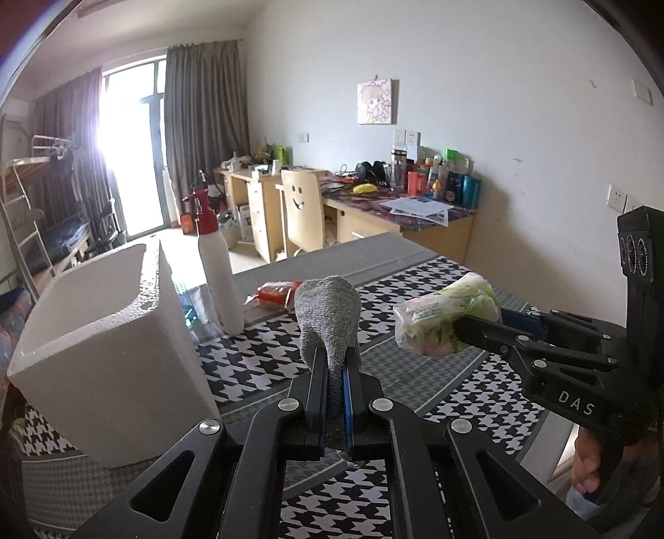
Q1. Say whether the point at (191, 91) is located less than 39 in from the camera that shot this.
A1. no

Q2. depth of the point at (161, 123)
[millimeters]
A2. Maybe 2309 mm.

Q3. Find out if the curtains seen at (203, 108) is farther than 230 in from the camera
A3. no

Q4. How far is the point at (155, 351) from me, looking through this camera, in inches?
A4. The depth is 5.4 in.

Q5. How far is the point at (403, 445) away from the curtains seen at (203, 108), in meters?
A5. ~3.869 m

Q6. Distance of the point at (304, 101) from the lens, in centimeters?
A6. Somewhere near 175.7 cm.

